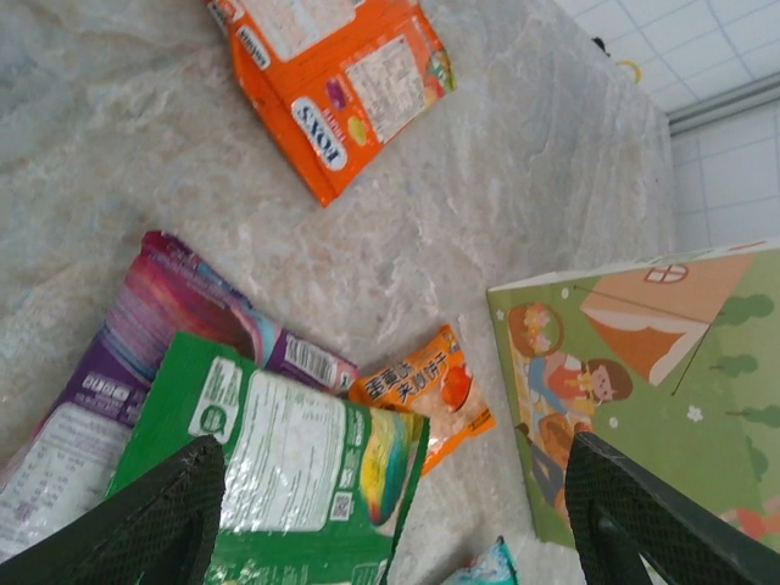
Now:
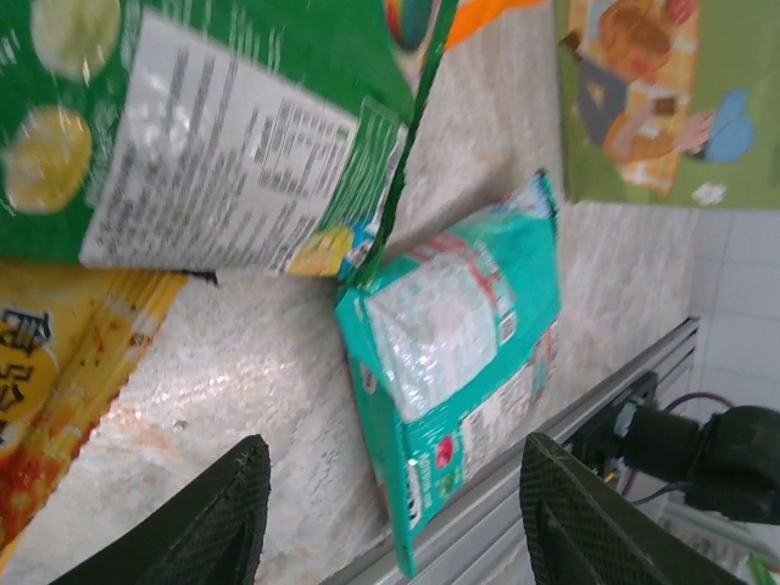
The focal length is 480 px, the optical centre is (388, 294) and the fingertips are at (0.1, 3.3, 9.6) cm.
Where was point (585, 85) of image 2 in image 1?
[536, 461]
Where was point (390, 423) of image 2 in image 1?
out of view
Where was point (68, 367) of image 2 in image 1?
out of view
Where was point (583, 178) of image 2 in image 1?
[545, 526]
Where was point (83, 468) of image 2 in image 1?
out of view
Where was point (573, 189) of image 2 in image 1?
[540, 532]
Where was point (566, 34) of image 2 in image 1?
[519, 423]
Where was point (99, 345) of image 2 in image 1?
out of view
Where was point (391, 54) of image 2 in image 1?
[374, 530]
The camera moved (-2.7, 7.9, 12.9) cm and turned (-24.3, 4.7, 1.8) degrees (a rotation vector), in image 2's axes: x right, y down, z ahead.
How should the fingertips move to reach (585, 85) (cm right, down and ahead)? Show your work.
In image 1: (536, 461)
Lens distortion: small
With the camera's turn undone = (536, 461) rotated by (24.3, -4.7, -1.8) degrees = (489, 246)
Shift in y = 246 − 85 = 161 px
Pixels from centre = 246 − 294 = -48 px
Depth = (focal length × move down − pixels from centre × move ahead) / shift = (480 × 7.9 − (-48) × 12.9) / 161 = (3792 − (-619.2)) / 161 = 4411.2 / 161 = 27.4 cm
Right of the camera ≈ 11.4 cm
Down from the camera ≈ -12.1 cm
From the fingertips = (right, down, depth) − fingertips = (11.4, -12.1, 27.4) − (0.1, 3.3, 9.6) = (11.3, -15.4, 17.8) cm
Would closing now pinch that exact spot? no
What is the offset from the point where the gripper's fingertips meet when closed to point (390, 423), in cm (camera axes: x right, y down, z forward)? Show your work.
In image 1: out of view, so can't triangulate
Depth ≈ 19.0 cm
Right of the camera = (x − centre x) × depth / focal length = (390 − 388) × 19.0 / 480 = 0.1 cm
Down from the camera = (y − centre y) × depth / focal length = (423 − 294) × 19.0 / 480 = 5.1 cm
From the fingertips = (right, down, depth) − fingertips = (0.1, 5.1, 19.0) − (0.1, 3.3, 9.6) = (0.0, 1.8, 9.4) cm
Would closing now pinch that exact spot? no
